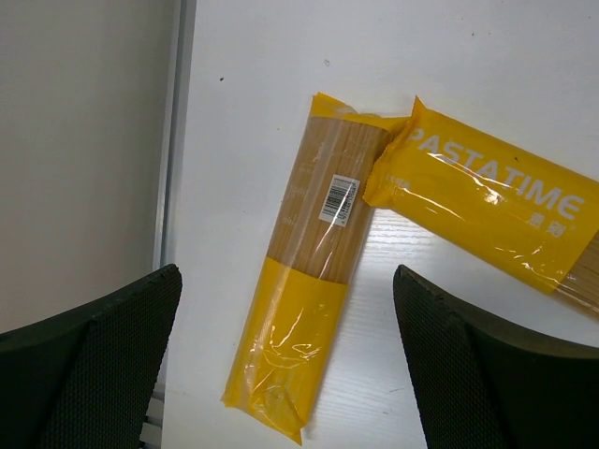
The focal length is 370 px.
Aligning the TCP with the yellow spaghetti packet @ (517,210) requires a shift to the right.
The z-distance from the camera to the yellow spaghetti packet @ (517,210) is 256 mm.
